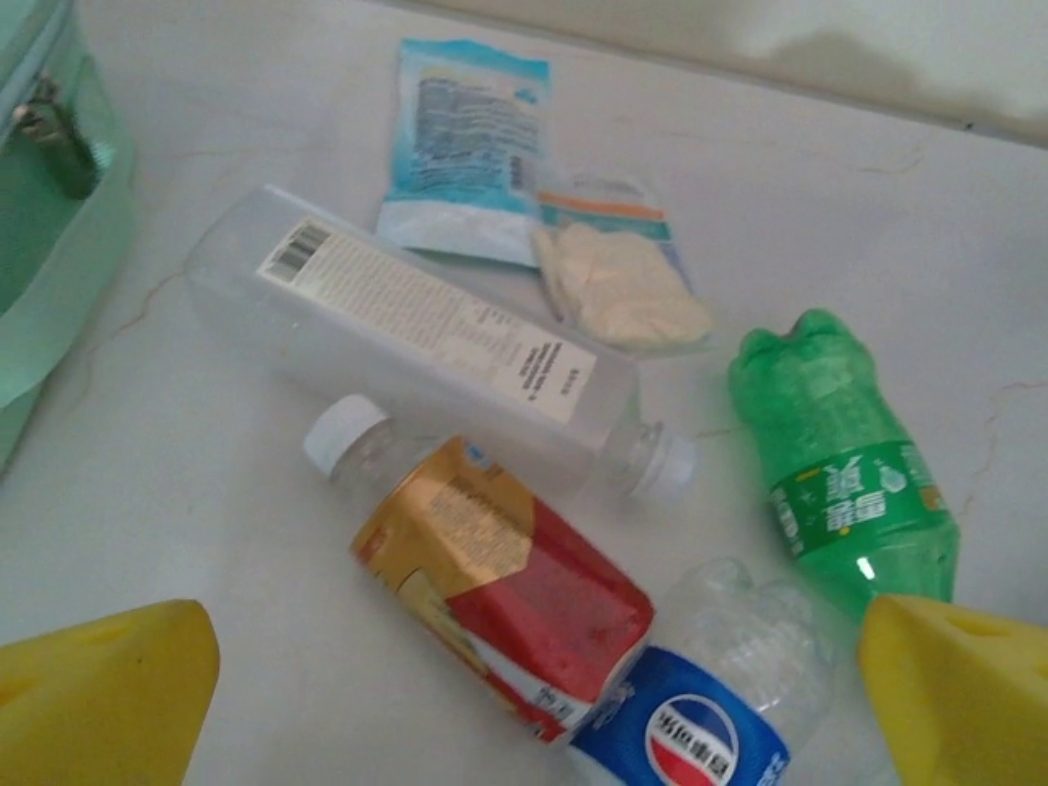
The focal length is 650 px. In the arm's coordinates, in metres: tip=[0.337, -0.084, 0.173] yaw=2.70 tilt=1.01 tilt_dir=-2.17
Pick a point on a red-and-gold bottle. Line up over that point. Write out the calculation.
Red-and-gold bottle: pixel (500, 591)
Spot straight below the gripper: (432, 720)
Offset right in the image ≈ 0.013 m
Offset up in the image ≈ 0.031 m
Image right, in the arm's axes = (cos(yaw), sin(yaw)) = (cos(2.70), sin(2.70)) = (-0.904, 0.427)
Image up, in the arm's axes = (-sin(yaw), cos(yaw)) = (-0.427, -0.904)
Move = offset right × image right + offset up × image up = 0.013 × (-0.904, 0.427) + 0.031 × (-0.427, -0.904) = (-0.025, -0.022) m
Goal = tip + move = (0.337, -0.084) + (-0.025, -0.022) = (0.312, -0.106) m
Distance to move = √((-0.025)² + (-0.022)²) = 0.033 m
Lined up before the move (within 0.02 m)? 0.033 ≥ 0.02, so no
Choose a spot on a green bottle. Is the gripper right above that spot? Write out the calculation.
Green bottle: pixel (845, 474)
Spot straight below the gripper: (432, 720)
Offset right in the image ≈ 0.146 m
Offset up in the image ≈ 0.081 m
Image right, in the arm's axes = (cos(yaw), sin(yaw)) = (cos(2.70), sin(2.70)) = (-0.904, 0.427)
Image up, in the arm's axes = (-sin(yaw), cos(yaw)) = (-0.427, -0.904)
Move = offset right × image right + offset up × image up = 0.146 × (-0.904, 0.427) + 0.081 × (-0.427, -0.904) = (-0.167, -0.011) m
Goal = tip + move = (0.337, -0.084) + (-0.167, -0.011) = (0.170, -0.095) m
Distance to move = √((-0.167)² + (-0.011)²) = 0.167 m
Lined up (within 0.02 m)? 0.167 ≥ 0.02, so no
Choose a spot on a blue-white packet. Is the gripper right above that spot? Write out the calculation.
Blue-white packet: pixel (469, 148)
Spot straight below the gripper: (432, 720)
Offset right in the image ≈ -0.001 m
Offset up in the image ≈ 0.272 m
Image right, in the arm's axes = (cos(yaw), sin(yaw)) = (cos(2.70), sin(2.70)) = (-0.904, 0.427)
Image up, in the arm's axes = (-sin(yaw), cos(yaw)) = (-0.427, -0.904)
Move = offset right × image right + offset up × image up = -0.001 × (-0.904, 0.427) + 0.272 × (-0.427, -0.904) = (-0.115, -0.246) m
Goal = tip + move = (0.337, -0.084) + (-0.115, -0.246) = (0.222, -0.330) m
Distance to move = √((-0.115)² + (-0.246)²) = 0.272 m
Lined up (within 0.02 m)? 0.272 ≥ 0.02, so no
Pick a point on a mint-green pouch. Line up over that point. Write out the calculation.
Mint-green pouch: pixel (51, 215)
Spot straight below the gripper: (432, 720)
Offset right in the image ≈ -0.153 m
Offset up in the image ≈ 0.155 m
Image right, in the arm's axes = (cos(yaw), sin(yaw)) = (cos(2.70), sin(2.70)) = (-0.904, 0.427)
Image up, in the arm's axes = (-sin(yaw), cos(yaw)) = (-0.427, -0.904)
Move = offset right × image right + offset up × image up = -0.153 × (-0.904, 0.427) + 0.155 × (-0.427, -0.904) = (0.072, -0.205) m
Goal = tip + move = (0.337, -0.084) + (0.072, -0.205) = (0.409, -0.289) m
Distance to move = √(0.072² + (-0.205)²) = 0.217 m
Lined up before the move (within 0.02 m)? 0.217 ≥ 0.02, so no
